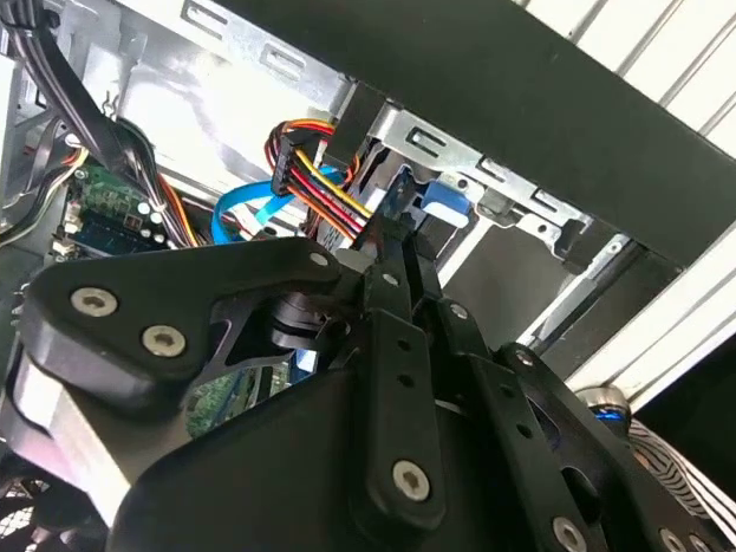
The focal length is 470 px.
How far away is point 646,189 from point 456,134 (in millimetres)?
64

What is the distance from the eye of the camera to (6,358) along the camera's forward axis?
1.148ft

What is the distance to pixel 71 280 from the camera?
71 mm

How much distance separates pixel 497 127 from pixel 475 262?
0.163m

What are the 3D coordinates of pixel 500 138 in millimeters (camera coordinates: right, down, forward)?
(39, -40, 137)

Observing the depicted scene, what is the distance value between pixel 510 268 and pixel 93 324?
21.3 cm

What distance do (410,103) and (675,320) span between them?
1.279 feet

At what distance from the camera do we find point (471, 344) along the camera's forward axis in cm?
11.5

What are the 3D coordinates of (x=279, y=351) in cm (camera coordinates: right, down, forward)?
(-2.0, 1.7, 10.7)

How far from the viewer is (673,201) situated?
14.9cm

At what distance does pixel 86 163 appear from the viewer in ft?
0.970

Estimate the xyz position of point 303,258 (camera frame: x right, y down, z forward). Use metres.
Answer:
(-0.015, -0.004, 0.108)

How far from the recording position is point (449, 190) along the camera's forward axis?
16.3 cm

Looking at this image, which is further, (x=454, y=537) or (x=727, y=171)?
(x=727, y=171)

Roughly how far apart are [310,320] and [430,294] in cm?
3.8

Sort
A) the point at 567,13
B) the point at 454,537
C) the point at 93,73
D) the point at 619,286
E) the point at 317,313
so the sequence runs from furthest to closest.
1. the point at 567,13
2. the point at 93,73
3. the point at 619,286
4. the point at 317,313
5. the point at 454,537

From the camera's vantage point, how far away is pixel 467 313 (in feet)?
0.423

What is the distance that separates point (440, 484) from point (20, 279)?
14.00 inches

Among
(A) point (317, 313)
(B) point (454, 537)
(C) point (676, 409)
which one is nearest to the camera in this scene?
(B) point (454, 537)

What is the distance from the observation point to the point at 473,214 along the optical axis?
0.176m

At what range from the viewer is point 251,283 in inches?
3.62

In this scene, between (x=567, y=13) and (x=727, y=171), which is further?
(x=567, y=13)

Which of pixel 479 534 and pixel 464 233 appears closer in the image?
pixel 479 534
